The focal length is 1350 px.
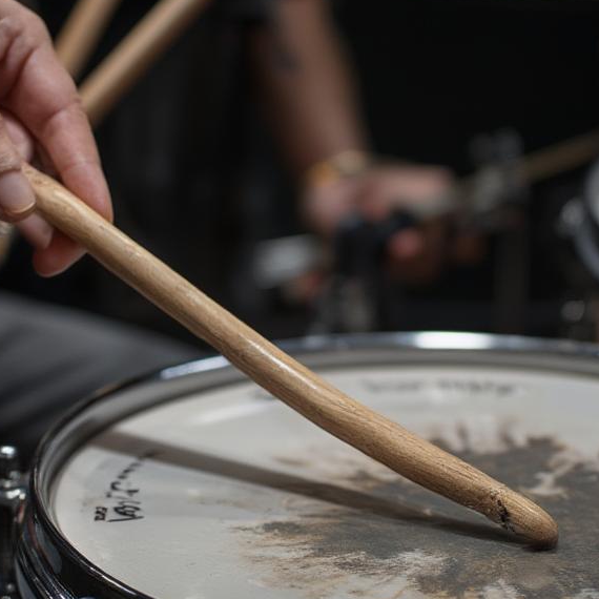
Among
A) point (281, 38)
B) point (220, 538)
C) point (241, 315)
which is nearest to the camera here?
point (220, 538)

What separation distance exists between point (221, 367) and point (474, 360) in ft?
0.51

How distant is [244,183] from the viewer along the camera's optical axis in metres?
2.03

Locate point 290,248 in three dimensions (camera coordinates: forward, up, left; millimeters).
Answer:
(2549, 96, 17)

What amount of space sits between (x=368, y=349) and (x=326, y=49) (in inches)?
39.7

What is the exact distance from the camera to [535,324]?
282 cm

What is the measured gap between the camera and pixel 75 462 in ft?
2.23

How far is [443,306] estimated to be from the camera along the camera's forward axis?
293 cm

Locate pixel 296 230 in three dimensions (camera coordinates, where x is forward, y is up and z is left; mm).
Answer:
(2943, 149, 6)

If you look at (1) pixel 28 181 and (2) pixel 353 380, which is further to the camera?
(2) pixel 353 380

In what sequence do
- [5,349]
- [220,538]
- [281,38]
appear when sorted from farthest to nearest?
1. [281,38]
2. [5,349]
3. [220,538]

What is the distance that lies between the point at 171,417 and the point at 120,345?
588mm

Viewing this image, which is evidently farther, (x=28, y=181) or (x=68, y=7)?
(x=68, y=7)

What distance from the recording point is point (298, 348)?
78 cm

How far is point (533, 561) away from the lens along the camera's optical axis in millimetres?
577

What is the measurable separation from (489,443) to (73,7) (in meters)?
1.10

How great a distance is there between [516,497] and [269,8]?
3.56 feet

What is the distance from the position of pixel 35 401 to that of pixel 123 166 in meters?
0.71

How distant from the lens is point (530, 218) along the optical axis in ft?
7.42

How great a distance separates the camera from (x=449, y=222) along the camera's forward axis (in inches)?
60.2

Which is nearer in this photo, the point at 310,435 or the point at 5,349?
the point at 310,435

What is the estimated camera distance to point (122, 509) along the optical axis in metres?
0.63

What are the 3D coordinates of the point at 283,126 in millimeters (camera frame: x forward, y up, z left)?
(1753, 222, 21)
